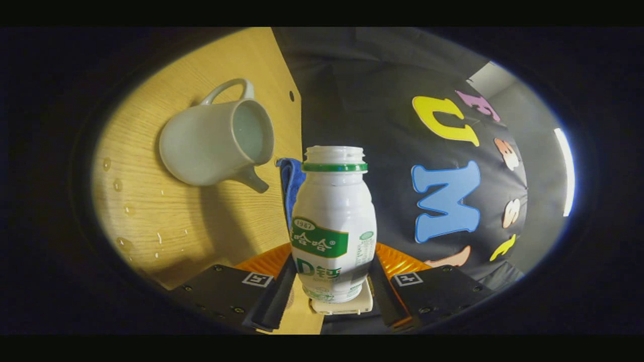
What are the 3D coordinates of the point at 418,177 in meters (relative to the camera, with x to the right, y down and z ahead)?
(0.347, -0.062, 0.461)

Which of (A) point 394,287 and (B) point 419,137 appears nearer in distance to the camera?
(A) point 394,287

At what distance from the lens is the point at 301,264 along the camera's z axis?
101mm

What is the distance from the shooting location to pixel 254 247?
0.596 ft

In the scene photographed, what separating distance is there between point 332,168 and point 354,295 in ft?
0.451

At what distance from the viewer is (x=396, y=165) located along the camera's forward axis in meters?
0.472

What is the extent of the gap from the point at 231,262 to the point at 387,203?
18.64 inches

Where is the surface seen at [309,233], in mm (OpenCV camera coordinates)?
(-8, 27, 88)

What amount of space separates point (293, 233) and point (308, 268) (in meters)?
0.034

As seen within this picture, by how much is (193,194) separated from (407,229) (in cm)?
58.1

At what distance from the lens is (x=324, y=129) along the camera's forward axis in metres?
0.500

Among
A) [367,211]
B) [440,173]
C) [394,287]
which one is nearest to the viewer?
[394,287]

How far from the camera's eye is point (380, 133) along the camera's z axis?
47.7cm

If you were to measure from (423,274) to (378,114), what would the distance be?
582 mm

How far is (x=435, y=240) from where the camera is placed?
1.484ft

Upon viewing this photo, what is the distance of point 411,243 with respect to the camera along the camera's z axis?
0.466m

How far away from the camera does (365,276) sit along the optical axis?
0.358 ft

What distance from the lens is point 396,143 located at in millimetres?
471

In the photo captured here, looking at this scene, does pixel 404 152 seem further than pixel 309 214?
Yes

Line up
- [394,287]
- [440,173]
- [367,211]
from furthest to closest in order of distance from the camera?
[440,173] → [367,211] → [394,287]

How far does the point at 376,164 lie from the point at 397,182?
10.2cm

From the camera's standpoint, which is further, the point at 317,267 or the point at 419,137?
the point at 419,137

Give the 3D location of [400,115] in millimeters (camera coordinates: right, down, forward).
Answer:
(306, -343, 451)
